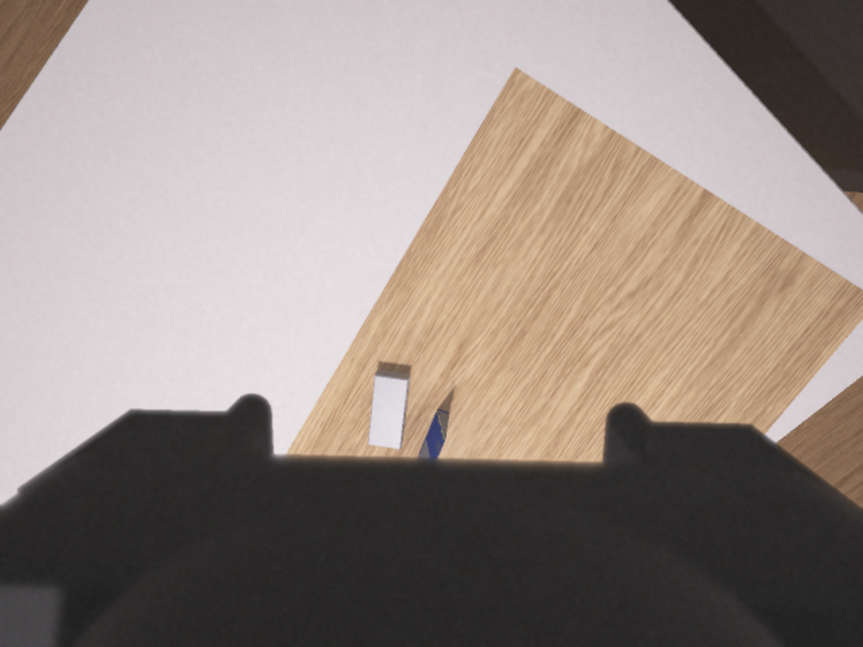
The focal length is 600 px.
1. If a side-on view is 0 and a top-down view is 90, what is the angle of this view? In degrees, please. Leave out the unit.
75
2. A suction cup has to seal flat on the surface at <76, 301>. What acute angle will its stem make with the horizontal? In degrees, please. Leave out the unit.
90
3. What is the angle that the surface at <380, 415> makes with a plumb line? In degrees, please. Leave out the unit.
90
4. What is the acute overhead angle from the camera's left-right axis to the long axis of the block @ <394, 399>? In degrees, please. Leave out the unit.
83
